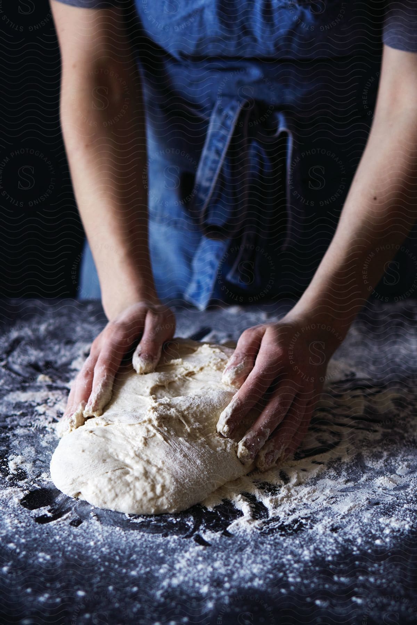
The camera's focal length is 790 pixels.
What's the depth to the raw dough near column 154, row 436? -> 87.2 centimeters
